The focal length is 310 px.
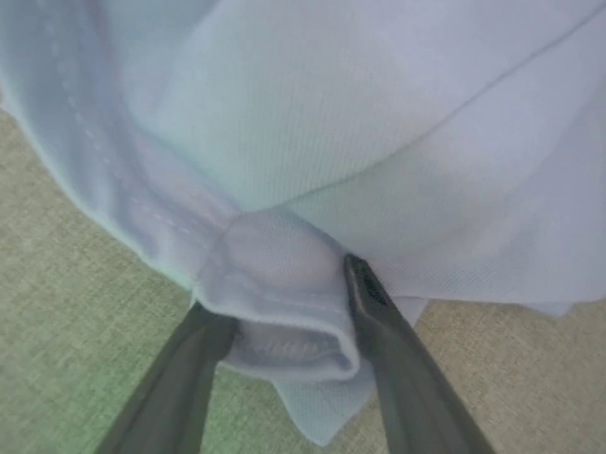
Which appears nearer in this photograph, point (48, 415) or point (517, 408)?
point (48, 415)

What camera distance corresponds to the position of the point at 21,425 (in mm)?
80

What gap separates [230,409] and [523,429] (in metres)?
0.112

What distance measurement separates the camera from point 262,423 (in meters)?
0.092

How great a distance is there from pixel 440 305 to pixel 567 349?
2.42 inches

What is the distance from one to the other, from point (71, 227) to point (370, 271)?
0.091 metres

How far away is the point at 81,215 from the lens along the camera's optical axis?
3.64 inches

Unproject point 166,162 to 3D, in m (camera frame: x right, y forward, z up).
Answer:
(-0.039, 0.091, 0.018)

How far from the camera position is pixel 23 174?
93 millimetres

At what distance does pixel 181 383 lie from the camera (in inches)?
2.48

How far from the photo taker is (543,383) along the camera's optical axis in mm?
116

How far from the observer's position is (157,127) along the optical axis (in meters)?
0.089

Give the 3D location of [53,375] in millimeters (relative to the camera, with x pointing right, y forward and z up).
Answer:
(-70, 83, -42)

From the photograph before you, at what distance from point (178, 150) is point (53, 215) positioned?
0.141ft

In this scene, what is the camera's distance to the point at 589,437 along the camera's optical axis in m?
0.112

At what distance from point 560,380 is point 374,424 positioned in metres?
0.082

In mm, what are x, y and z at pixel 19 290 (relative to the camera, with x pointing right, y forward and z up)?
(-81, 86, -18)

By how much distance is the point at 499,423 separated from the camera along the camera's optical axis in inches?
4.35

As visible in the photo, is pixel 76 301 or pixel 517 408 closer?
pixel 76 301

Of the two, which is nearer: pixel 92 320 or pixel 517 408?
pixel 92 320
